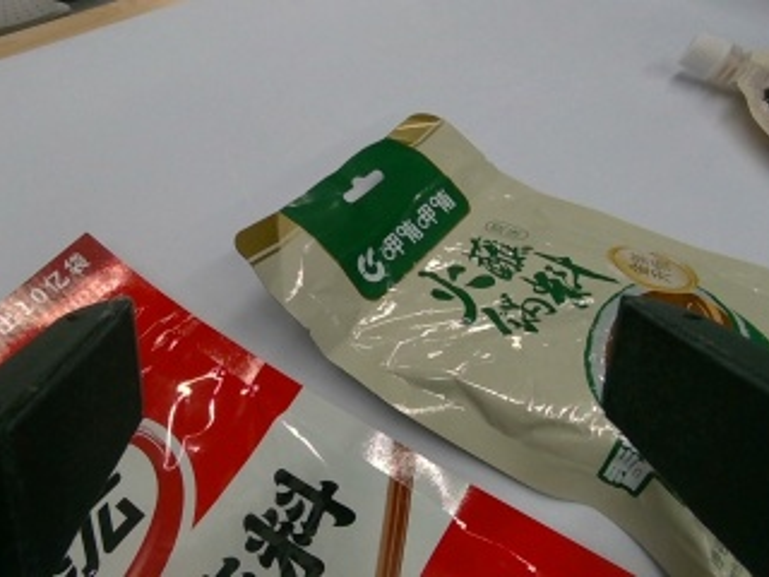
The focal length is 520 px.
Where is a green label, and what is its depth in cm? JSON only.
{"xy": [388, 205], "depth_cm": 20.5}
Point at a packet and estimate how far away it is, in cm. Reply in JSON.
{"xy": [455, 280], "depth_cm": 19.1}
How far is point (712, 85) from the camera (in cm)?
27.1
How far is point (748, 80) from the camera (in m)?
0.255
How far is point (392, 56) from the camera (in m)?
0.305
